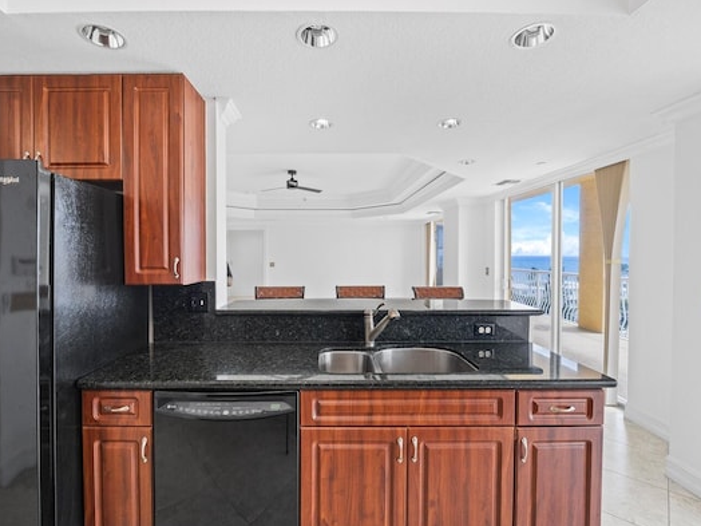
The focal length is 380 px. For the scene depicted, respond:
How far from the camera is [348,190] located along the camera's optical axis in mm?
7066

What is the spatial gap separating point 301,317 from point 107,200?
116 centimetres

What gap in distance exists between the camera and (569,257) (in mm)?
4272

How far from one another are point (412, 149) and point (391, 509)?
2497mm

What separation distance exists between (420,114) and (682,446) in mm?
2572

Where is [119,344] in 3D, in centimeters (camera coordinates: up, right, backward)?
(-40, -114, -182)

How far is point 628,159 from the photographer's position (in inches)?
136

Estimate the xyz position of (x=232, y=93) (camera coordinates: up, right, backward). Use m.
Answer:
(0.92, -0.64, -2.03)

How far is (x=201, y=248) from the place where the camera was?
2.08 metres

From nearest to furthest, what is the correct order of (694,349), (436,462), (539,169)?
1. (436,462)
2. (694,349)
3. (539,169)

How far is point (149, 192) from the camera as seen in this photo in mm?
1803

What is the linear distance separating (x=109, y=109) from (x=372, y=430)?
6.30 feet

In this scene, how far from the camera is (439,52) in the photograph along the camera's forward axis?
1.68 metres

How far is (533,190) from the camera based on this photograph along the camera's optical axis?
483cm

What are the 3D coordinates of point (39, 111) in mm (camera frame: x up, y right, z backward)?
(731, -1506, -1765)

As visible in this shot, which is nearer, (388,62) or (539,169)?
(388,62)

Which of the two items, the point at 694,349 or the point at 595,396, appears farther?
the point at 694,349

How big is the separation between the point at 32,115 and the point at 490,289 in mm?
5448

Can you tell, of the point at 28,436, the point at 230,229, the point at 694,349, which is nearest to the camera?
the point at 28,436

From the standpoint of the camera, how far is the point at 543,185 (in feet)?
14.9

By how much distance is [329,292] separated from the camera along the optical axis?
30.5ft

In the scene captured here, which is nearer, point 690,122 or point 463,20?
point 463,20

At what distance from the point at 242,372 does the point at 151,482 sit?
55 centimetres
